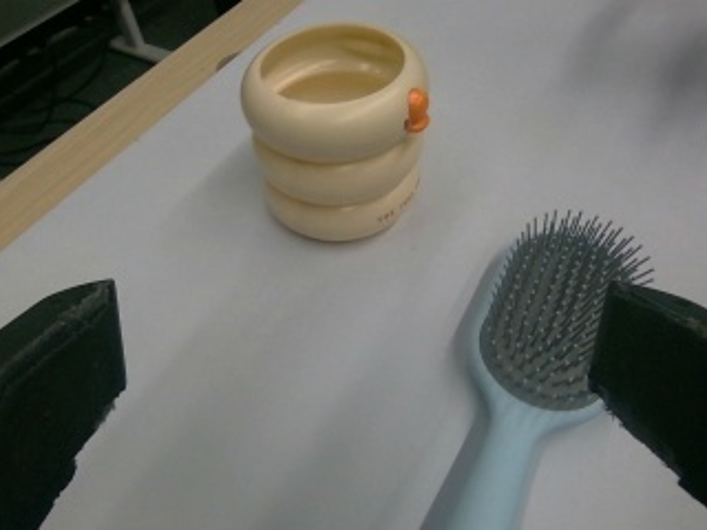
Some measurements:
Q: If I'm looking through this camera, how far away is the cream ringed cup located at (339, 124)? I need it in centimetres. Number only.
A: 23.6
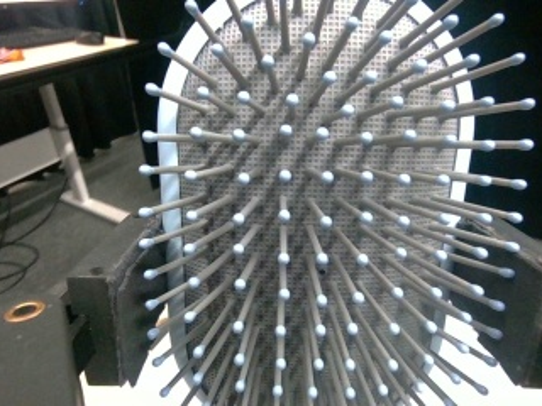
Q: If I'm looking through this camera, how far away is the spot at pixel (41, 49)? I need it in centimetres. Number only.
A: 116.6
